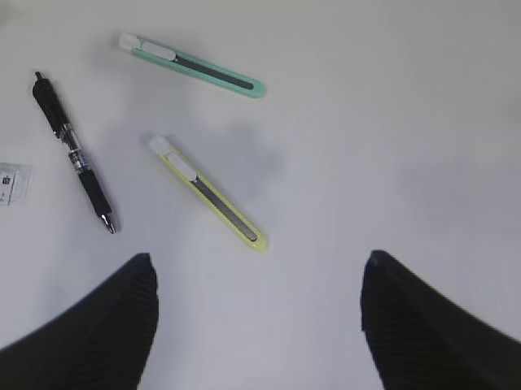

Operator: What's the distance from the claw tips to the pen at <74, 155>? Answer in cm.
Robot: 25.1
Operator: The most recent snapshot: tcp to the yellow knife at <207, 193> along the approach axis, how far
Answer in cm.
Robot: 19.6
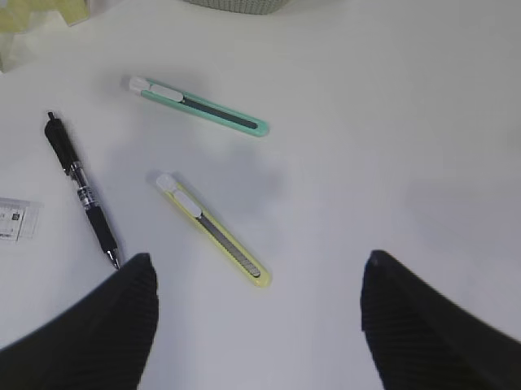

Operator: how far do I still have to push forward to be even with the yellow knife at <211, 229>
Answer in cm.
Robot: 18.9
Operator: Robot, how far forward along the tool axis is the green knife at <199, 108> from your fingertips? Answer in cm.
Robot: 25.5
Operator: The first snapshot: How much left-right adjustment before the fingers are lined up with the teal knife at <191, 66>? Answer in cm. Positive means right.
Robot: -5.2
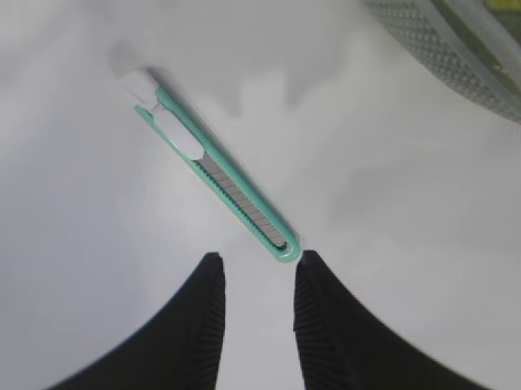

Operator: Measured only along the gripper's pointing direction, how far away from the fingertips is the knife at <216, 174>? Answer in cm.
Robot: 8.0
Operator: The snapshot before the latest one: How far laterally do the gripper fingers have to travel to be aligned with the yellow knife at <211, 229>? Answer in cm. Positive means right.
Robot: -3.6
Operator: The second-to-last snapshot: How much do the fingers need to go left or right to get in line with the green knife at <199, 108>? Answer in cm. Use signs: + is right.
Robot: -4.8
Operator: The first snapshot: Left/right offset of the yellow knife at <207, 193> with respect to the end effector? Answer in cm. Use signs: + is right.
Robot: -3.8
